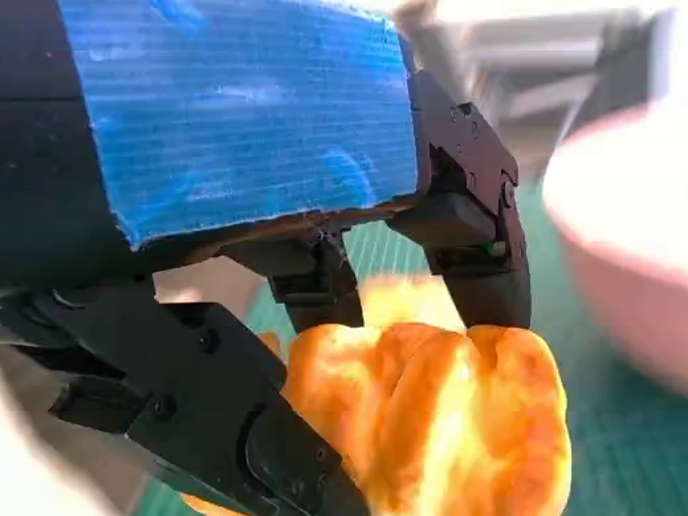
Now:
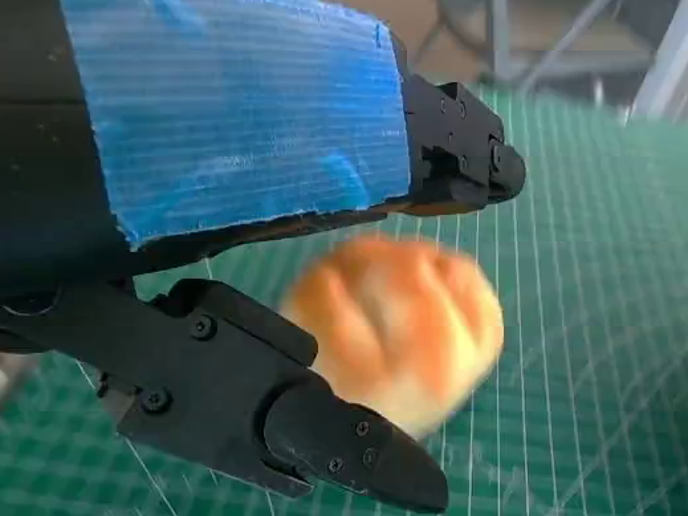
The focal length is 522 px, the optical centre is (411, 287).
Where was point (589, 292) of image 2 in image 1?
[539, 298]
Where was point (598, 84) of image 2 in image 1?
hidden
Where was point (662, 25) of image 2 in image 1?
hidden
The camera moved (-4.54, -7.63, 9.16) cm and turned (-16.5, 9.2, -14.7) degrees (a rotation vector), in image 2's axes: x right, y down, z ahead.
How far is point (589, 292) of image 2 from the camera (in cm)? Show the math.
In image 1: (539, 298)
Lens distortion: small
Without the rotation = (539, 298) rotated by (16.5, -9.2, 14.7) degrees = (468, 169)
Shift in y = 169 - 292 = -123 px
Pixels from centre = 169 - 287 = -118 px
Depth = (focal length · move down - pixels from centre · move ahead) / shift = (522 · (-7.63) - (-118) · 9.16) / (-123) = (-3982.86 - (-1080.88)) / (-123) = -2901.98 / (-123) = 23.6 cm
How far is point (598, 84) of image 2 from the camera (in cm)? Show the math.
In image 1: hidden, so can't triangulate
Depth by eye ≈ 118.8 cm
